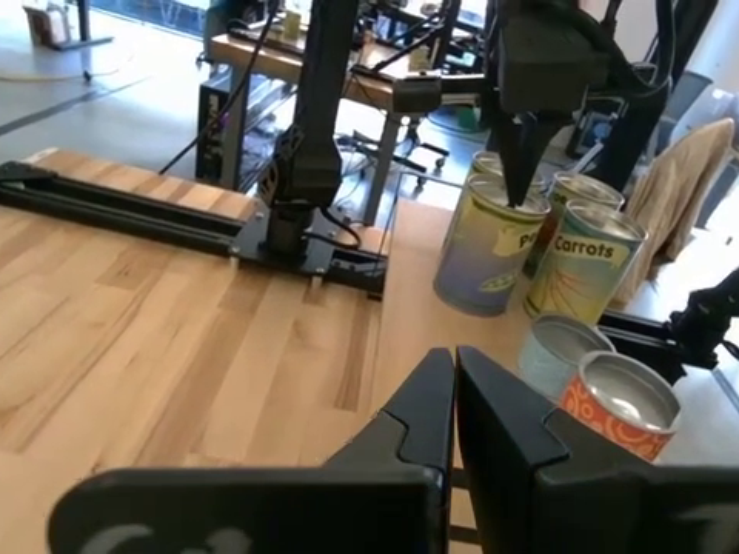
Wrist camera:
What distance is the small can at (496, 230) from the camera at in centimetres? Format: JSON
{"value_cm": 38.7}

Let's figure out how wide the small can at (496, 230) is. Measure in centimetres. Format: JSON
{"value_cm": 6.1}

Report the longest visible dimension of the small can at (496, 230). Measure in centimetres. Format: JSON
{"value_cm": 9.4}

